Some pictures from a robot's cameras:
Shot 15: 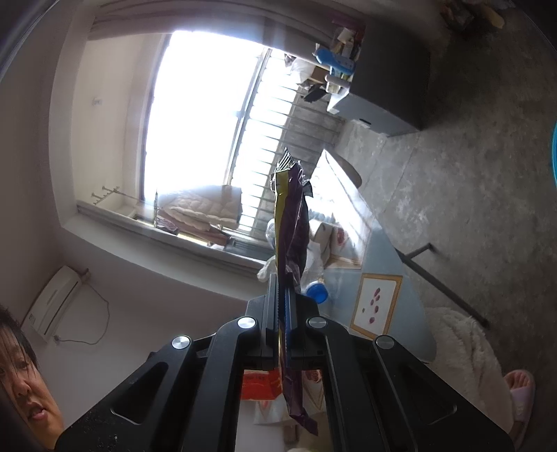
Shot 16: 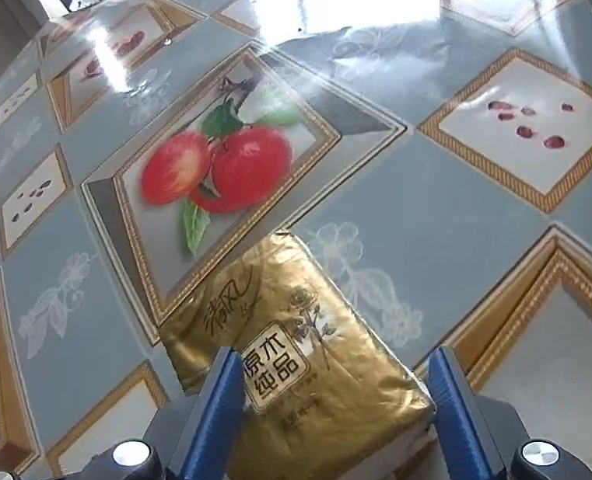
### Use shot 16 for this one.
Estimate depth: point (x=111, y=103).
Looks like 31 cm.

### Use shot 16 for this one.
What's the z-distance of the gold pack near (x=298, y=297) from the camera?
Estimated at 13 cm.

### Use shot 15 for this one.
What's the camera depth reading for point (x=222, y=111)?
It's about 209 cm away.

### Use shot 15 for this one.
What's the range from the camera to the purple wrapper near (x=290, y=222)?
Maybe 12 cm.

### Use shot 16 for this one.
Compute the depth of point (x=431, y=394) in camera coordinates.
Approximately 11 cm.

